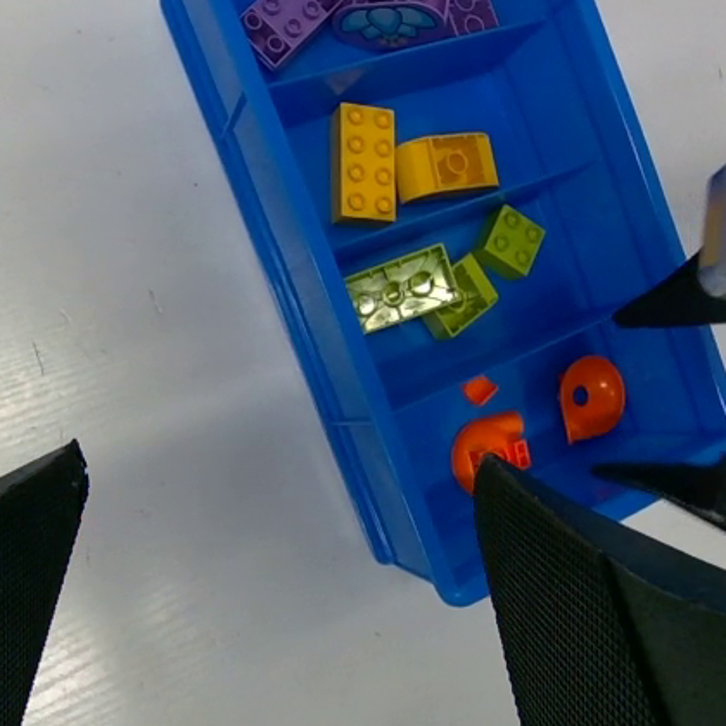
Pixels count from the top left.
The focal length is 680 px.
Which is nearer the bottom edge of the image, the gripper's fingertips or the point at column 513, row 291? the gripper's fingertips
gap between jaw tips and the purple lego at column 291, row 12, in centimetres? 30.3 centimetres
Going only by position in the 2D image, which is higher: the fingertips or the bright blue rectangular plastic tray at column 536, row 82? the bright blue rectangular plastic tray at column 536, row 82
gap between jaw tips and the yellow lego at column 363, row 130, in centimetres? 27.3 centimetres
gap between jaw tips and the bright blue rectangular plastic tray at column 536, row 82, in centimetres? 33.7 centimetres
